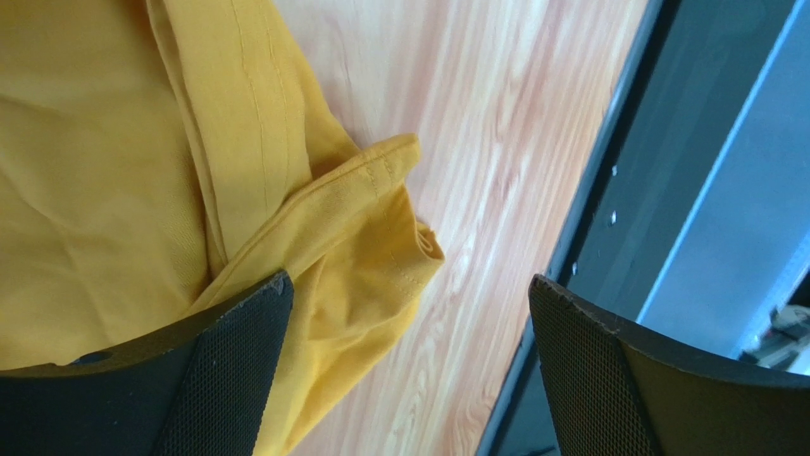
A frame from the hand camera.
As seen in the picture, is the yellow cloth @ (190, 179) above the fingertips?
yes
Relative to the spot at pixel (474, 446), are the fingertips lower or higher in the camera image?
higher
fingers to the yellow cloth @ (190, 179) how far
8.1 centimeters
